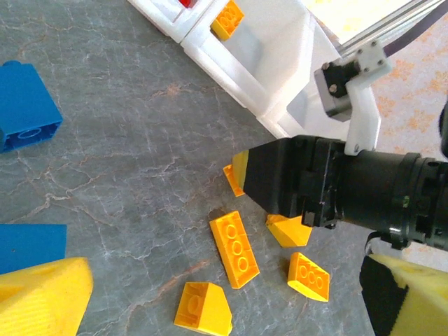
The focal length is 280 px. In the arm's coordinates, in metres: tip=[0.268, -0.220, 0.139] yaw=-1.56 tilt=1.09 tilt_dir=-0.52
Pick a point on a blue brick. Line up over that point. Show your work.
Blue brick: pixel (24, 105)
Where the gripper would land: (91, 280)
Offset right in the picture ≈ -0.064 m
Offset up in the picture ≈ 0.090 m
Picture right, in the arm's axes = (cos(yaw), sin(yaw)) = (cos(-1.56), sin(-1.56)) = (0.011, -1.000)
Picture up, in the arm's axes = (-sin(yaw), cos(yaw)) = (1.000, 0.011)
Move = offset right * picture right + offset up * picture up = -0.064 * (0.011, -1.000) + 0.090 * (1.000, 0.011) = (0.089, 0.065) m
New position = tip + move = (0.268, -0.220) + (0.089, 0.065) = (0.357, -0.155) m
Distance to move = sqrt(0.089^2 + 0.065^2) = 0.110 m
Lined up already (within 0.02 m)? 0.110 >= 0.02, so no
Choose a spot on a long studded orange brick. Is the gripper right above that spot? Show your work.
Long studded orange brick: pixel (234, 248)
Where the gripper would land: (91, 280)
Offset right in the picture ≈ 0.122 m
Offset up in the picture ≈ 0.031 m
Picture right, in the arm's axes = (cos(yaw), sin(yaw)) = (cos(-1.56), sin(-1.56)) = (0.011, -1.000)
Picture up, in the arm's axes = (-sin(yaw), cos(yaw)) = (1.000, 0.011)
Move = offset right * picture right + offset up * picture up = 0.122 * (0.011, -1.000) + 0.031 * (1.000, 0.011) = (0.032, -0.122) m
New position = tip + move = (0.268, -0.220) + (0.032, -0.122) = (0.300, -0.342) m
Distance to move = sqrt(0.032^2 + (-0.122)^2) = 0.126 m
Lined up (within 0.02 m)? 0.126 >= 0.02, so no
